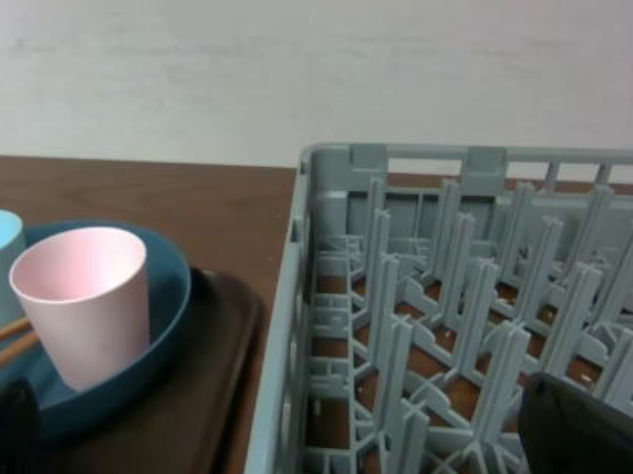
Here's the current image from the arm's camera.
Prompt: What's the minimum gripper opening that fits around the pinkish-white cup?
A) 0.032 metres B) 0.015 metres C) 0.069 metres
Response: C)

